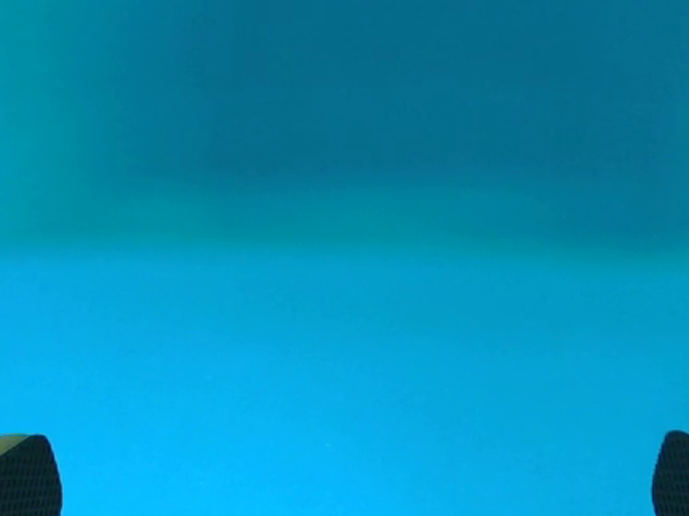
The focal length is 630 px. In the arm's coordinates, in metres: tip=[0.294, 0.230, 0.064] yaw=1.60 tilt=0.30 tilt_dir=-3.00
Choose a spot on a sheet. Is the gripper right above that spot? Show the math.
Sheet: at (362, 245)
Spot straight below the gripper: (363, 348)
Error right in the picture ≈ 0.000 m
Error up in the picture ≈ 0.024 m
Picture right, in the arm's axes = (cos(yaw), sin(yaw)) = (cos(1.60), sin(1.60)) = (-0.029, 1.000)
Picture up, in the arm's axes = (-sin(yaw), cos(yaw)) = (-1.000, -0.029)
Move = error right × picture right + error up × picture up = 0.000 × (-0.029, 1.000) + 0.024 × (-1.000, -0.029) = (-0.024, -0.001) m
Goal = tip + move = (0.294, 0.230) + (-0.024, -0.001) = (0.270, 0.229) m
Length of the move = √((-0.024)² + (-0.001)²) = 0.024 m
Lined up (within 0.02 m)? 0.024 ≥ 0.02, so no
